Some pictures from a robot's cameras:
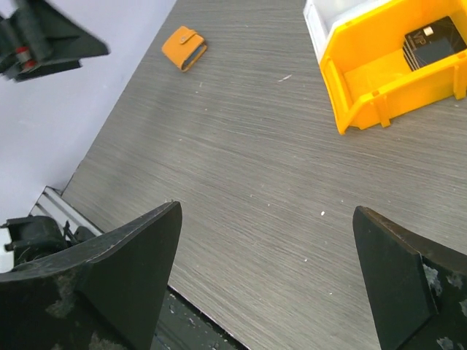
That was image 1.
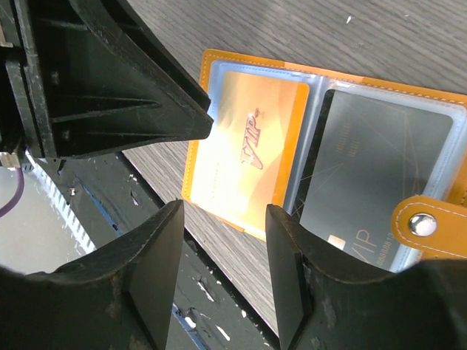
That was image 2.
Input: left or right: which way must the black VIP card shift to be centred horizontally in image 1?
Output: left
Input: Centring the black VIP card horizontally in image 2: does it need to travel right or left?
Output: left
